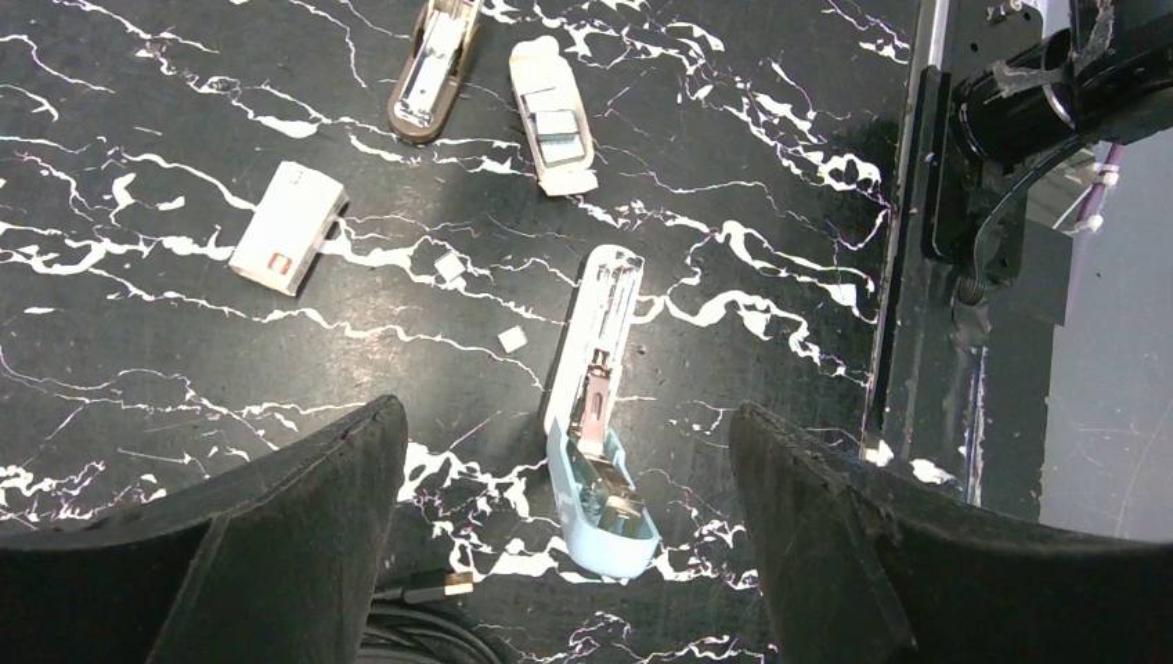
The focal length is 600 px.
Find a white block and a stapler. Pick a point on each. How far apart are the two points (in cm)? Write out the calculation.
White block: pixel (303, 199), depth ≈ 26.6 cm
Stapler: pixel (609, 529), depth ≈ 19.0 cm
Difference in the image plane ≈ 18.0 cm
Depth difference = 26.6 - 19.0 = 7.6 cm
Distance = √(difference in the image plane² + depth difference²) = √(18.0² + 7.6²) = 19.5 cm
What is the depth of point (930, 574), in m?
0.065
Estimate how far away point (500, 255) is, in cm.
30.6
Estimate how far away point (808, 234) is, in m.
0.352
